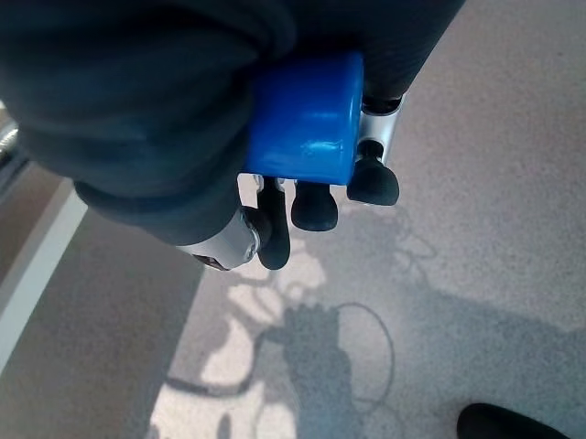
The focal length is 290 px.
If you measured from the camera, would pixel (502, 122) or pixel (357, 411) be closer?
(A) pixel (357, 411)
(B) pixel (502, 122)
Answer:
A
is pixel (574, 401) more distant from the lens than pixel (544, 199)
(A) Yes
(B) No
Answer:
B
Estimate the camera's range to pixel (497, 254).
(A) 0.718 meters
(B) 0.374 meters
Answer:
B
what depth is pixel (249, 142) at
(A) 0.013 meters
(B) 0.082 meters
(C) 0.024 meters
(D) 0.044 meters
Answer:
B
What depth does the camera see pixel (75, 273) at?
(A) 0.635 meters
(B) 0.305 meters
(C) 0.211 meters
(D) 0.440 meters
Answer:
D
